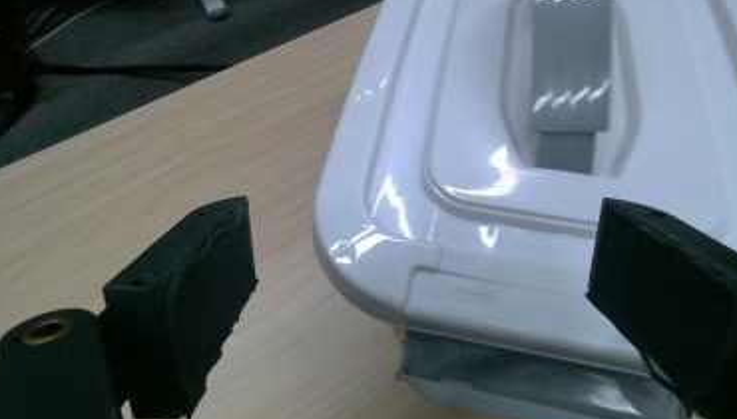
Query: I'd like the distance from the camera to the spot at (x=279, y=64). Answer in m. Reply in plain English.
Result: The estimated depth of the spot at (x=279, y=64) from the camera is 0.398 m.
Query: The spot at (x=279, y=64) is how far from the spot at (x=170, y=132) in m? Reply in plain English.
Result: A string stretched from the spot at (x=170, y=132) to the spot at (x=279, y=64) would measure 0.114 m.
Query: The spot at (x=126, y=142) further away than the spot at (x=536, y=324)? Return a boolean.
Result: True
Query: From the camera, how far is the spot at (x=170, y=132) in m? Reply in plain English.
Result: The spot at (x=170, y=132) appears at a camera distance of 0.360 m.
